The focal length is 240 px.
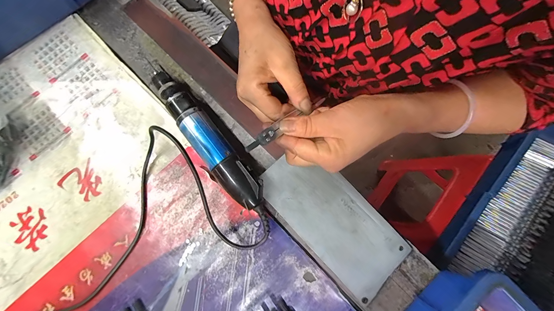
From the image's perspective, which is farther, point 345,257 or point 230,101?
point 230,101

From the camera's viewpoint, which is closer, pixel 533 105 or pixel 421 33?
pixel 421 33

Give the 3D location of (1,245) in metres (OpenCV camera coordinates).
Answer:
(-0.336, 0.110, 0.291)

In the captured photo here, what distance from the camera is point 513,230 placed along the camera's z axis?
442 millimetres

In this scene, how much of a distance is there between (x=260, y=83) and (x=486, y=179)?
0.496m

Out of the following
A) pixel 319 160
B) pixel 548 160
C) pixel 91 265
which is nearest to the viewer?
pixel 319 160

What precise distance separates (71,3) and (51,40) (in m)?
0.059

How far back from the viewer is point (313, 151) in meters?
0.237

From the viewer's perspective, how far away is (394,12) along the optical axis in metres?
0.187

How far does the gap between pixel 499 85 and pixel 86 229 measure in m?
0.511

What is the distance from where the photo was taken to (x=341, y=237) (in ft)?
0.983

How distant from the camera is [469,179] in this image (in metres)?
0.519

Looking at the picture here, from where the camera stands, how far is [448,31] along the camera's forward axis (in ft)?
0.574

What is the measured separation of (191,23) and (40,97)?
2.480 ft

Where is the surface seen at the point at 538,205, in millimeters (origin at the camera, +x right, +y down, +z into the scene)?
(494, 95, 452)

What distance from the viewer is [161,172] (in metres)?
0.315

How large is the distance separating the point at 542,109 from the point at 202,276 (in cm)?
41.6

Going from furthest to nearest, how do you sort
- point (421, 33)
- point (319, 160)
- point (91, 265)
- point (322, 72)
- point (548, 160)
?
point (548, 160) → point (91, 265) → point (322, 72) → point (319, 160) → point (421, 33)

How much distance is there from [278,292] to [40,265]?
0.292 m

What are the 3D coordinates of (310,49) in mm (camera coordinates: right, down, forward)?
(37, -119, 267)

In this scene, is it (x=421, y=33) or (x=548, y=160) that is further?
(x=548, y=160)

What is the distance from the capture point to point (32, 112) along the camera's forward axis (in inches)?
12.67

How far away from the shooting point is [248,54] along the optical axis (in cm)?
23.9
